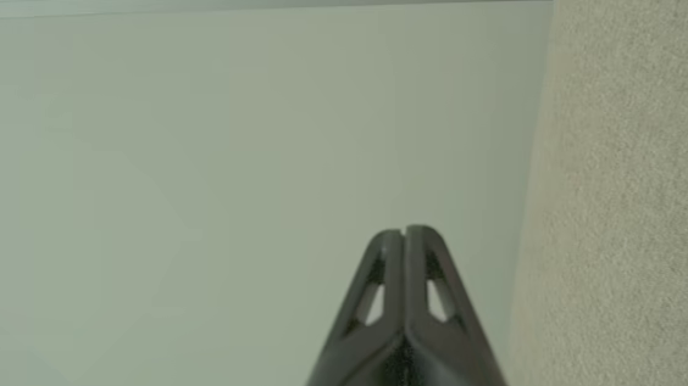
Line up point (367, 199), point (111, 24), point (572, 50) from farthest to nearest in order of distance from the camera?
point (367, 199) > point (111, 24) > point (572, 50)

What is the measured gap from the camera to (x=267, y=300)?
0.922 metres

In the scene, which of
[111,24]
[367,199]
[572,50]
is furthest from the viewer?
[367,199]

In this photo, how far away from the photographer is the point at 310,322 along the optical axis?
0.948 meters

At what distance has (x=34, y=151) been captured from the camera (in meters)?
0.790

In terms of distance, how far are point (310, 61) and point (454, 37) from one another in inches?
6.92

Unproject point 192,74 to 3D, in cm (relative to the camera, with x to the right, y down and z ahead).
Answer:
(-18.1, -14.2, 74.0)

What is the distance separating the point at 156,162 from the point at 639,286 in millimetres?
665

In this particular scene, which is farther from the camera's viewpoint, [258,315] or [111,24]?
[258,315]

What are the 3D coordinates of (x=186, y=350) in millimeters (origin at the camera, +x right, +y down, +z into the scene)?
(-250, 253, 974)

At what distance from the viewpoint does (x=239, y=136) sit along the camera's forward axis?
30.78 inches

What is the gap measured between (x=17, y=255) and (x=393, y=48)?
601 millimetres

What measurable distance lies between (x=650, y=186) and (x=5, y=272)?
90.0 cm

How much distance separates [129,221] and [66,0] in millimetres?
298

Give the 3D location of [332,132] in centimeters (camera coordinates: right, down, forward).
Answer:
(-1.3, -7.7, 78.1)

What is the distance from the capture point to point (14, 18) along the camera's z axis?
0.704 meters

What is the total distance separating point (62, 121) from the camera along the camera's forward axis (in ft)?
2.521

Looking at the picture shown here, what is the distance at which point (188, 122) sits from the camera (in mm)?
772

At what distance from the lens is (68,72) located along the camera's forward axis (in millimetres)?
737

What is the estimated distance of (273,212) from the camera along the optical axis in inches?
33.14

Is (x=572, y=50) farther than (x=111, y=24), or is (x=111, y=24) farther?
(x=111, y=24)

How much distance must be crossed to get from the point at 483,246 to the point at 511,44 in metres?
0.302
